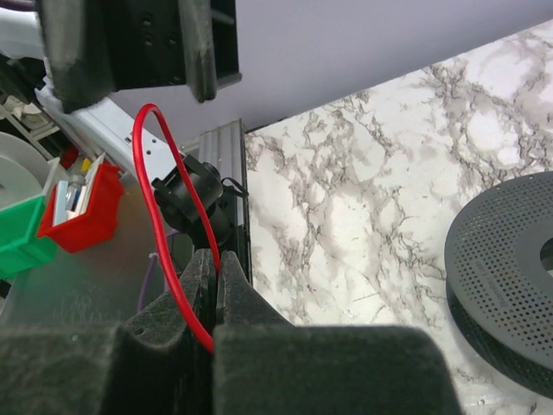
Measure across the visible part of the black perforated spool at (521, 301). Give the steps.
True span ≈ 19.1 cm
Opposite edges: (521, 177), (521, 384)
Span in pixels = 384 − 177 = 207 px
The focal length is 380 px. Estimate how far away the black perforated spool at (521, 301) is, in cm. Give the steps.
Distance = focal length × true span ÷ span in pixels = 380 × 19.1 ÷ 207 = 35.1 cm
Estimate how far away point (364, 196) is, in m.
0.520
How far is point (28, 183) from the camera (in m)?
0.764
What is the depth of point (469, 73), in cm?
58.3
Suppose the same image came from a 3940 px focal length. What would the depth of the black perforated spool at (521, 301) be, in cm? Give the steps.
Distance = focal length × true span ÷ span in pixels = 3940 × 19.1 ÷ 207 = 363.5 cm
